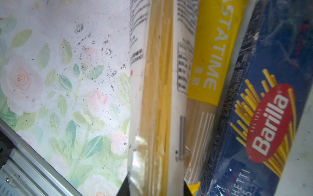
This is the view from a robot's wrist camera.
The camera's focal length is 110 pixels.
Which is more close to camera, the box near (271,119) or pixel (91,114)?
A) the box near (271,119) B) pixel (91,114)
A
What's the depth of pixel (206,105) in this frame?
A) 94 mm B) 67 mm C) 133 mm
C
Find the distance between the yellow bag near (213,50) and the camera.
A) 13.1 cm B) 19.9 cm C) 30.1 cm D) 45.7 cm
A
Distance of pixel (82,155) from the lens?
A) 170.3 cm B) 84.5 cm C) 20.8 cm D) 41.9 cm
C
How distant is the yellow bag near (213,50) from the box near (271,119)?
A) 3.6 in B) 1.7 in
A
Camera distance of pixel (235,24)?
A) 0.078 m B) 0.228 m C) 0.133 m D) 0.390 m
C
